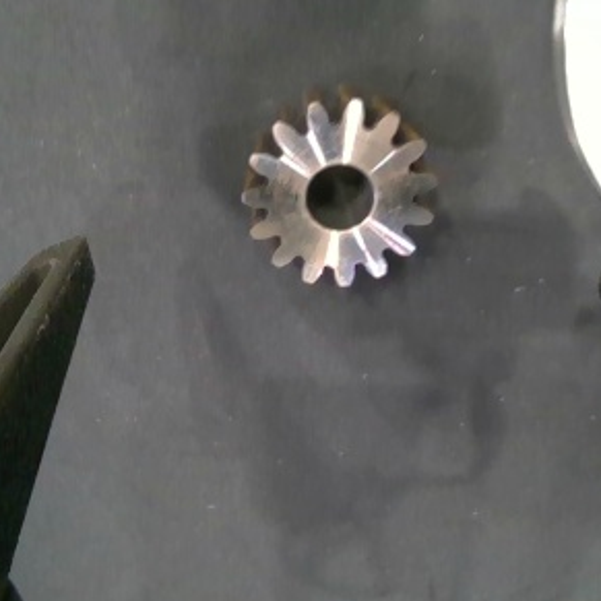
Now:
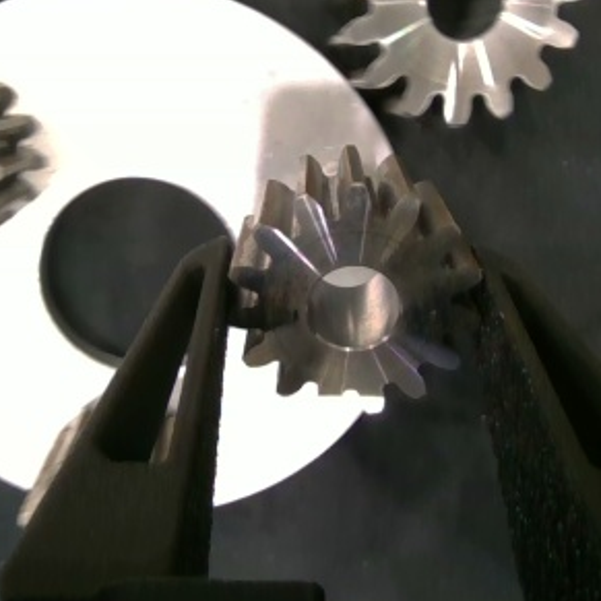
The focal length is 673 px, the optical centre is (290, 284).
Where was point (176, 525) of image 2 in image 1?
on the gripper
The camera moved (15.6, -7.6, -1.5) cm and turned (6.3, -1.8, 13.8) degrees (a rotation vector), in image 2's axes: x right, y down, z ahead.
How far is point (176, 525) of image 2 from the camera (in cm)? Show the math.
Match in image 1: it moves with the camera, so can't triangulate
Depth ≈ 6.9 cm
